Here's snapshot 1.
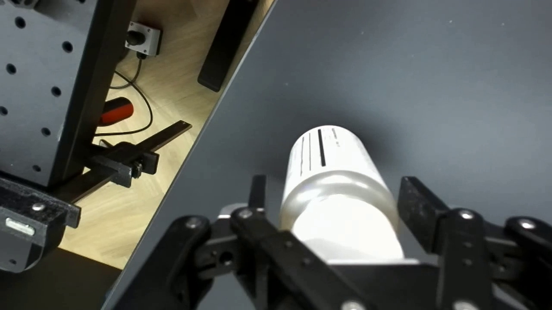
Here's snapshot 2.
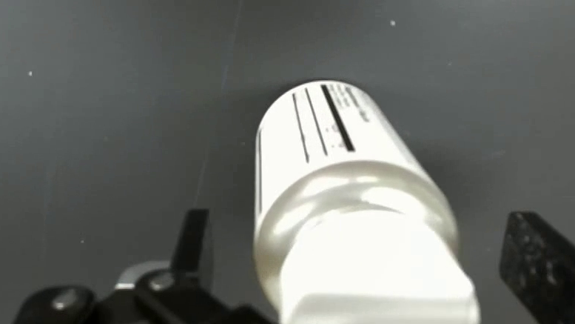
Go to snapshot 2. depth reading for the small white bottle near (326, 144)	5.5 inches.
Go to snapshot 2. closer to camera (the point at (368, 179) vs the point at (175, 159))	The point at (368, 179).
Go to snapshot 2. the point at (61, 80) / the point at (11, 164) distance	1.6 inches.
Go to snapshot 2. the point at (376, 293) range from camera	4.2 inches.
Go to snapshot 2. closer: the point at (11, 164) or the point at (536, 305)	The point at (536, 305).
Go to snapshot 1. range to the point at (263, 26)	7.5 inches.
